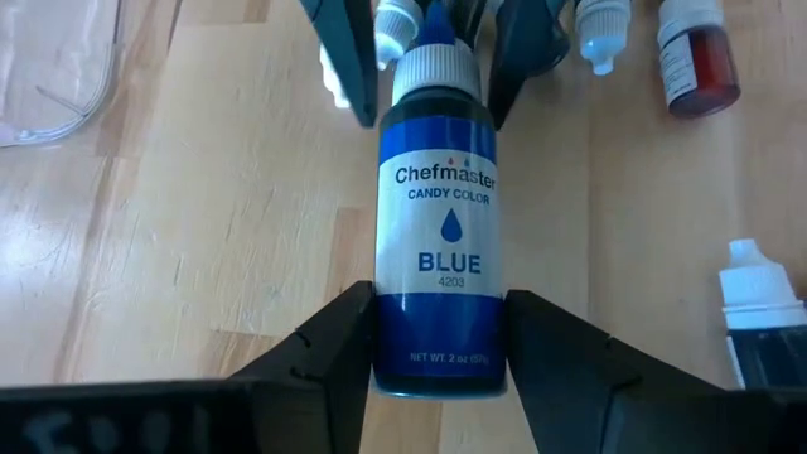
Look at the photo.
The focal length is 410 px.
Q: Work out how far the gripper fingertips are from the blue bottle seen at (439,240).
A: approximately 2.2 cm
